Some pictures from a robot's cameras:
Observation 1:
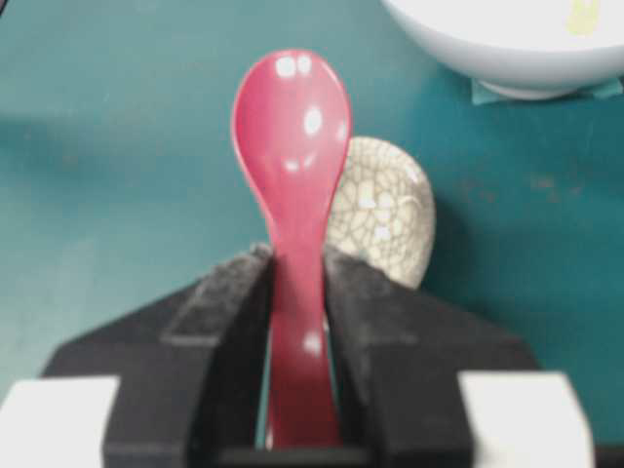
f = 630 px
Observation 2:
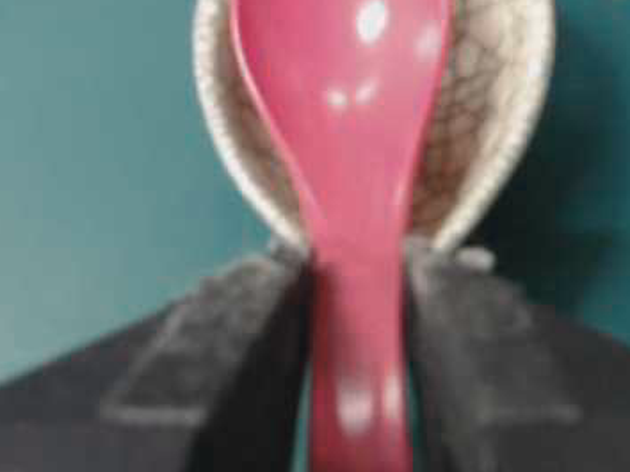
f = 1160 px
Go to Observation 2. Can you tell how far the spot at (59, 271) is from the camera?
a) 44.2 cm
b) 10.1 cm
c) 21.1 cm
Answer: c)
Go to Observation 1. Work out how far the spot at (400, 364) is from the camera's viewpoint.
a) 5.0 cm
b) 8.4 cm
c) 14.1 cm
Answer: b)
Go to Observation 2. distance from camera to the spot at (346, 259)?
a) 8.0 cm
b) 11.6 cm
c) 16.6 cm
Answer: c)
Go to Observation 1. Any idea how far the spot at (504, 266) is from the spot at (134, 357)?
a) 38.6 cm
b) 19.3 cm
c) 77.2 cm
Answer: b)
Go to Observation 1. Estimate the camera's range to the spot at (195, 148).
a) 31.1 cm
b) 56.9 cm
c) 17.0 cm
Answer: a)
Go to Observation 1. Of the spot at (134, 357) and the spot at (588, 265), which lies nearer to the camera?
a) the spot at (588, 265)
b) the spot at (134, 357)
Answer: b)
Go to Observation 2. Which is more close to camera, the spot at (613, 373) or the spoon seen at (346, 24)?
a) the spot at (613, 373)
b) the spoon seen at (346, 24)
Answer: a)
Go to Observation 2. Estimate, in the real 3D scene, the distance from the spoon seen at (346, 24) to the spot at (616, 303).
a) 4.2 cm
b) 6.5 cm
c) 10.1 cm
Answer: b)
